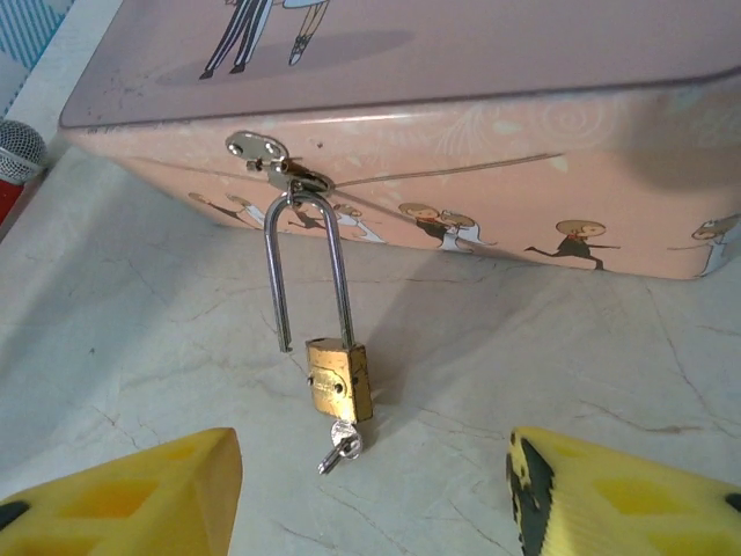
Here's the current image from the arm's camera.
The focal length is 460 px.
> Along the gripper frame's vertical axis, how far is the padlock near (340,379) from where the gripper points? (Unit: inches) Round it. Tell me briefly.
It's 1 inch down in the gripper's frame.
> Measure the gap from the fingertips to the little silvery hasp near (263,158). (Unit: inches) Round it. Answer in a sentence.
The distance from the fingertips to the little silvery hasp near (263,158) is 4 inches.
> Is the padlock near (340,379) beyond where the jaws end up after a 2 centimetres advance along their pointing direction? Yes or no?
Yes
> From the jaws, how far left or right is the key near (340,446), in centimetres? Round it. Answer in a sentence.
The side offset from the fingertips to the key near (340,446) works out to 1 centimetre to the left.
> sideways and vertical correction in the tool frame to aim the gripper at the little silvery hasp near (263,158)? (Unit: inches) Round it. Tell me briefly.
You'd move 1 inch left and 2 inches up.
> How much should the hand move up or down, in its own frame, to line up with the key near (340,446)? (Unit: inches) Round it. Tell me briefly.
The gripper should go 2 inches down.
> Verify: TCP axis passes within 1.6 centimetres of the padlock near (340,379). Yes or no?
No
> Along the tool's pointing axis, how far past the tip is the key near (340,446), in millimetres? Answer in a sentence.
For the fingertips to be even with the key near (340,446), the arm must advance 54 millimetres.
